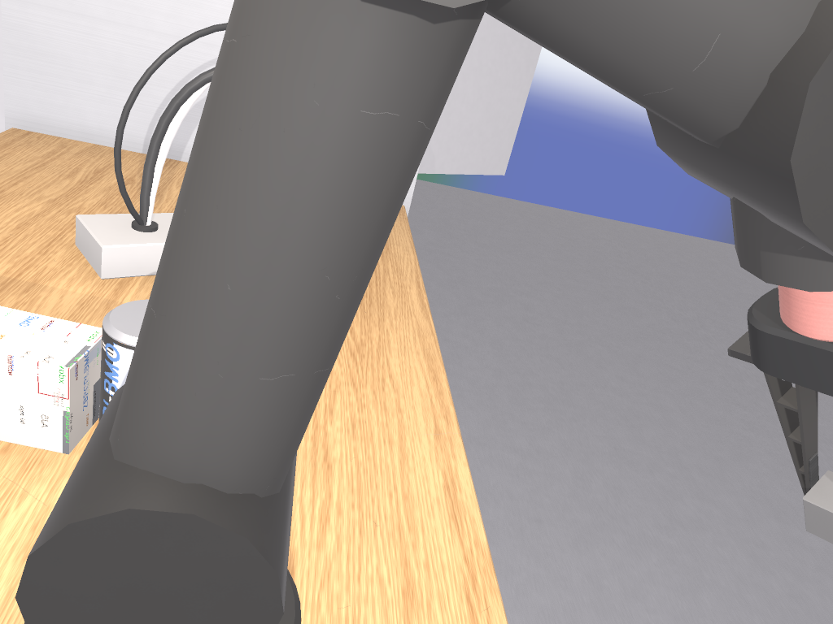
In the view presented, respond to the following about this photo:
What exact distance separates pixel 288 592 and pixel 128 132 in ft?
3.346

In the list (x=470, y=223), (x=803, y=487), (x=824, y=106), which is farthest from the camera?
(x=470, y=223)

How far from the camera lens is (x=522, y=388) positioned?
2.420 metres

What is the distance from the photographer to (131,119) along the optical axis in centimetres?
116.8

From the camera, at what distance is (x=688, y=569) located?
1754 millimetres

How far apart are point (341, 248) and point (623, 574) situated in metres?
1.689

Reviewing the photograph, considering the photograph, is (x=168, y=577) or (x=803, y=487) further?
(x=803, y=487)

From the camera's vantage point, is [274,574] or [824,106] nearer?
[824,106]

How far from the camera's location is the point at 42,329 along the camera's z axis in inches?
19.62

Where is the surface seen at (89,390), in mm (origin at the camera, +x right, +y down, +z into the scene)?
(-249, 60, 506)

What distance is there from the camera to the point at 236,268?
0.239m

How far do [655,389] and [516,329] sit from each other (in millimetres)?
610

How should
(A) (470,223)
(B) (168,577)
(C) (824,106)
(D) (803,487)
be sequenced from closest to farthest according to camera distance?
(C) (824,106) < (B) (168,577) < (D) (803,487) < (A) (470,223)

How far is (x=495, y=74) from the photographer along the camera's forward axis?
198.53 inches

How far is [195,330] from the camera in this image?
251 millimetres

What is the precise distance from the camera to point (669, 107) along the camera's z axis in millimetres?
250

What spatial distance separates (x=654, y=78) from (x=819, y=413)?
3.098 m

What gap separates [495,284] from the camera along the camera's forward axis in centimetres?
329.8

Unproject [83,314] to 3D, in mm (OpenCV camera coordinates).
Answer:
(-337, 2, 674)

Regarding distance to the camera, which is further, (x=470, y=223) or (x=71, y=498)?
(x=470, y=223)

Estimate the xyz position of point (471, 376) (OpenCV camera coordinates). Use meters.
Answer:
(0.199, 0.234, 2.414)

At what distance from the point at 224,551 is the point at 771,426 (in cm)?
277.8

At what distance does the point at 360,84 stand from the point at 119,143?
1.956 feet
